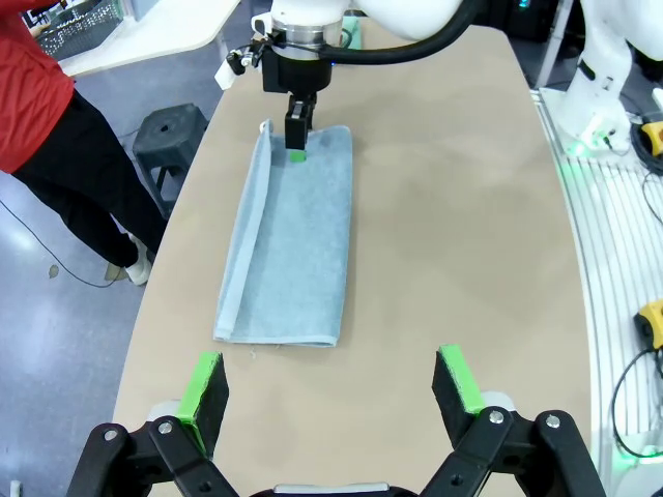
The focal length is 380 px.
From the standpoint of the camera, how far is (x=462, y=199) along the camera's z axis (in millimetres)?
509

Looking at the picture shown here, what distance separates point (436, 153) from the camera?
1.810 feet

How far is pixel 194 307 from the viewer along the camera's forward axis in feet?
1.530

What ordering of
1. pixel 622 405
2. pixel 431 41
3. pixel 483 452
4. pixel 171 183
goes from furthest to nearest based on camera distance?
1. pixel 171 183
2. pixel 622 405
3. pixel 431 41
4. pixel 483 452

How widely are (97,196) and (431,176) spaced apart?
904 millimetres

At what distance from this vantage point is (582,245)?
605 mm

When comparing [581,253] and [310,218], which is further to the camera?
[581,253]

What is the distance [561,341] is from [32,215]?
2.567m

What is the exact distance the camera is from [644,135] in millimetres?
684

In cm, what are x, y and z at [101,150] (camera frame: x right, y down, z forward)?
(-60.9, -28.1, 84.4)

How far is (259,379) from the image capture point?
41.6 centimetres

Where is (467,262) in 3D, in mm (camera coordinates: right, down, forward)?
(177, 8, 463)

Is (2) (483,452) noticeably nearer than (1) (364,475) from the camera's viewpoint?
Yes

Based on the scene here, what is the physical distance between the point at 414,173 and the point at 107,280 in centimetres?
155.5

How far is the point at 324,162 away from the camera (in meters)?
0.561

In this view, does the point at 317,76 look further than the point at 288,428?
Yes

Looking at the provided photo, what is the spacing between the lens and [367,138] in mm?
577

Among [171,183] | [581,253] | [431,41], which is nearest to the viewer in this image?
[431,41]

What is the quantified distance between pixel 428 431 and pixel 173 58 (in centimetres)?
291.0

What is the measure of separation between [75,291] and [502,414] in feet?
6.341

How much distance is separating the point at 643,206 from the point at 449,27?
674mm

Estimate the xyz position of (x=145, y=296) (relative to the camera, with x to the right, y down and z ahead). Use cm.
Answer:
(-25.7, 5.6, 47.9)

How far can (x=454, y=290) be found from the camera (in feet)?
1.467
